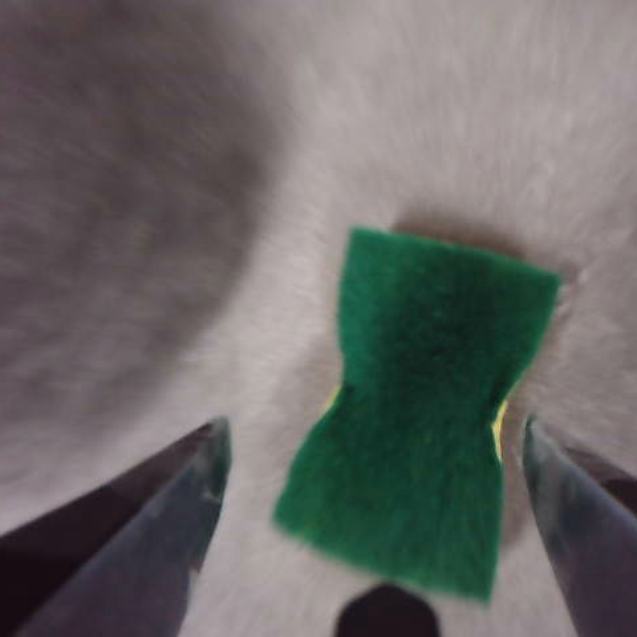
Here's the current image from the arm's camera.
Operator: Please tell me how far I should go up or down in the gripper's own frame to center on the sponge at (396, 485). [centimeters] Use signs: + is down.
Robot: +4.1
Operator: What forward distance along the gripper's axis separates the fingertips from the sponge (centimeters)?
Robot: 3.5
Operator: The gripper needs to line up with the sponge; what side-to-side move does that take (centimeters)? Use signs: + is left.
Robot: -0.6
